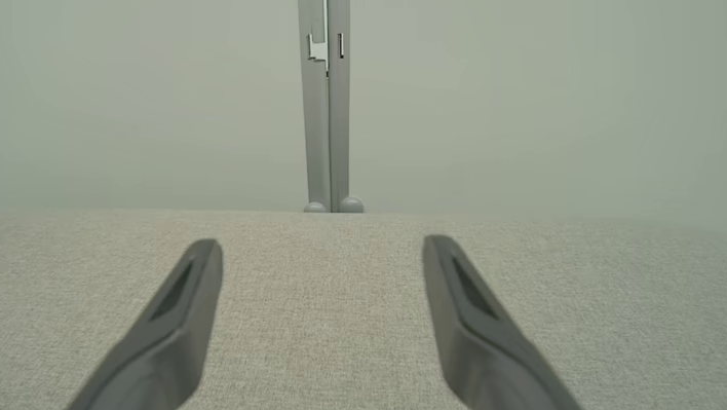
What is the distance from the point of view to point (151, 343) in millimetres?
77

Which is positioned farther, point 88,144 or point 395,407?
point 88,144

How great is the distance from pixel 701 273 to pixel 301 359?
1.043ft

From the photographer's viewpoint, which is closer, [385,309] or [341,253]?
[385,309]

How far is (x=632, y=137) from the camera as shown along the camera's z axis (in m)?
0.758

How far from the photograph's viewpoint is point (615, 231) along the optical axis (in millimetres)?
478

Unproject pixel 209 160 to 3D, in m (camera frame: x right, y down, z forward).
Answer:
(-0.237, -0.069, 0.778)

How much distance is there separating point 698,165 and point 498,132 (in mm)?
287

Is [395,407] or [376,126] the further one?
[376,126]

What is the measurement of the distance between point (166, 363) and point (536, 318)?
0.309m

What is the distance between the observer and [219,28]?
69.5 cm

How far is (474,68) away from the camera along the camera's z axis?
2.369ft

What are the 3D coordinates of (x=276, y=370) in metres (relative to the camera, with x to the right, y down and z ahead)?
(-0.049, 0.095, 0.289)

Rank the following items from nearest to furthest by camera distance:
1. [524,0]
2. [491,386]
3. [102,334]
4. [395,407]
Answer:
[491,386] → [395,407] → [102,334] → [524,0]

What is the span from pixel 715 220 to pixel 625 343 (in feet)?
1.975

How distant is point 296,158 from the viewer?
775mm

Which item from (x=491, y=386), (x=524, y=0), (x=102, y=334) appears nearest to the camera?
(x=491, y=386)

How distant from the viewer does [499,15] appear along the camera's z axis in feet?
2.276

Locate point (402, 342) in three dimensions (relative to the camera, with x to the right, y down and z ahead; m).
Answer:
(0.024, 0.084, 0.316)

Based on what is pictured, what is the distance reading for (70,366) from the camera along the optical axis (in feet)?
0.931

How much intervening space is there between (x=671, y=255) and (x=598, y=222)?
6.9 centimetres

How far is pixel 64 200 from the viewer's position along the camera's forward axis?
0.814 m

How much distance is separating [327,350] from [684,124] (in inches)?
26.41
